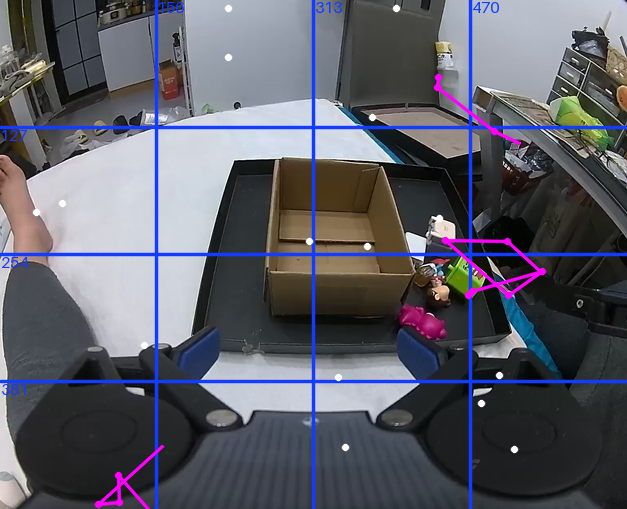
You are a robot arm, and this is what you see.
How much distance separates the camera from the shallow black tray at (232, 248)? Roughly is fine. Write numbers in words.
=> Forty-two centimetres.
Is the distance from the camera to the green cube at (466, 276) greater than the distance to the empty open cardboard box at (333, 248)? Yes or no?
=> No.
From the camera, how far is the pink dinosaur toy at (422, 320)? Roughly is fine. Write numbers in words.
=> Thirty-three centimetres.
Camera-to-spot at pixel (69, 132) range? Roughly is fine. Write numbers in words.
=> One hundred sixty-four centimetres.
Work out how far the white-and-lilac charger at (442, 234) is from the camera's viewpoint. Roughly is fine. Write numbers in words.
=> Forty-one centimetres.
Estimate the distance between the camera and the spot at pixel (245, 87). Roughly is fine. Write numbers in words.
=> One hundred fifty-one centimetres.
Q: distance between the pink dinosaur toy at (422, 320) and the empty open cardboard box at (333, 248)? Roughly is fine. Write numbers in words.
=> Sixteen centimetres.
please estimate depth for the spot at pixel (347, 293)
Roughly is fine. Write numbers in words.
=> Thirty-one centimetres.
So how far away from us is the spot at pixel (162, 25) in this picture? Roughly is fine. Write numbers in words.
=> One hundred seventy-five centimetres.
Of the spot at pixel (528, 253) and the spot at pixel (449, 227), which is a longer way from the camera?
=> The spot at pixel (528, 253).
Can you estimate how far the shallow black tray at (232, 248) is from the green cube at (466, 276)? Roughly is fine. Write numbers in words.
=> Thirty-three centimetres.
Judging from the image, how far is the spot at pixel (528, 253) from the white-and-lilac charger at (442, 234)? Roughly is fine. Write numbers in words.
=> Forty-seven centimetres.
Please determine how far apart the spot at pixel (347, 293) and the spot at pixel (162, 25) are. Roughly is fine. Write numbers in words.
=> Two hundred eighty-one centimetres.
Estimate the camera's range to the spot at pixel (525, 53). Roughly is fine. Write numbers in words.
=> Fifty-eight centimetres.
